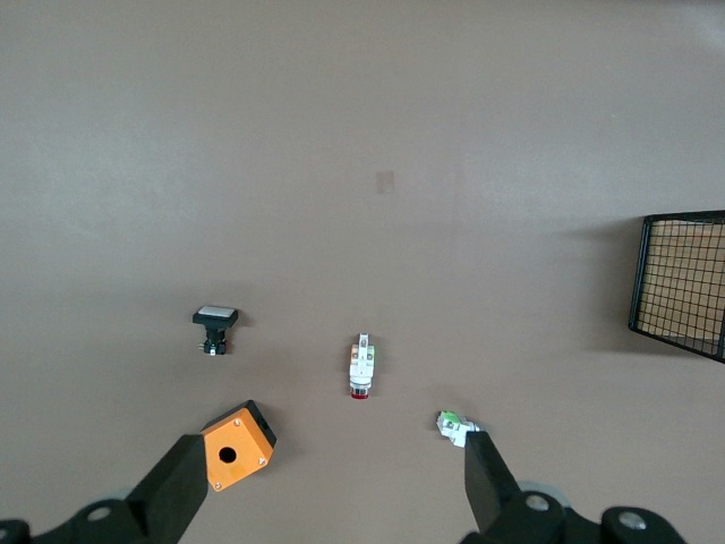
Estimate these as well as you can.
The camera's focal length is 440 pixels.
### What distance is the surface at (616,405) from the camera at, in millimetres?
611

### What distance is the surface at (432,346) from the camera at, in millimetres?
599

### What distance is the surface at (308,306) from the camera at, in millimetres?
591

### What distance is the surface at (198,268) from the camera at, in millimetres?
584

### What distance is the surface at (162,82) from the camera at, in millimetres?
557

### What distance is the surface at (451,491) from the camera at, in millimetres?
622

